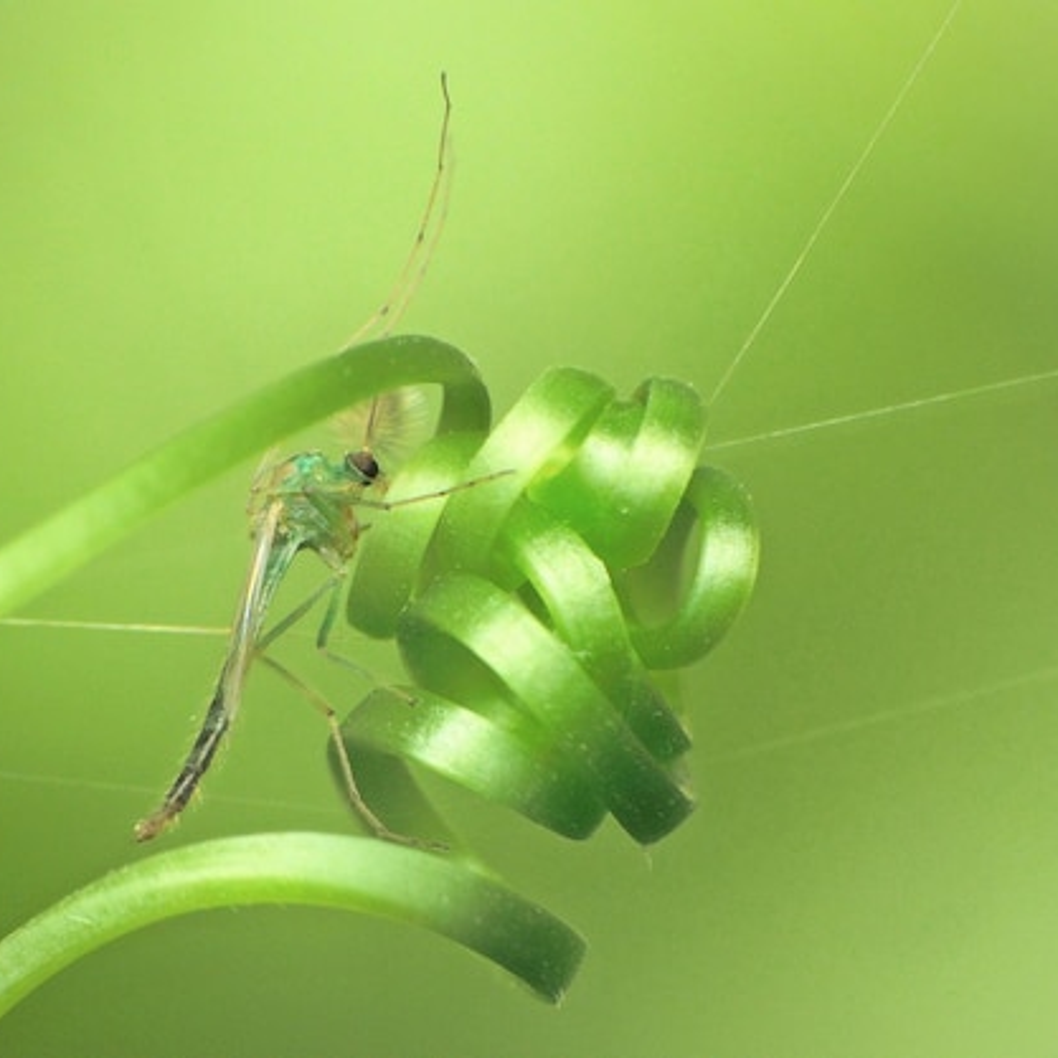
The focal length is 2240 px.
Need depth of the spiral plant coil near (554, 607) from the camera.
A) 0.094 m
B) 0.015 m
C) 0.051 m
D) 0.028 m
D

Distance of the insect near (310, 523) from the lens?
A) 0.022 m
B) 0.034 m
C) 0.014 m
B

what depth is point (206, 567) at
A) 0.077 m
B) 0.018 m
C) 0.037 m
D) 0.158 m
C

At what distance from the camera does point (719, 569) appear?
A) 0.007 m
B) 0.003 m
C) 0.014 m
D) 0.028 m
D

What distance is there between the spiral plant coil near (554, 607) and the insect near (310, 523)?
0.007 m.

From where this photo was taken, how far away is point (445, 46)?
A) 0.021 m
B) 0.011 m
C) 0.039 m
C

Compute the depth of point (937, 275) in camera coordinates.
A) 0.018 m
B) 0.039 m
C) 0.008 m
B

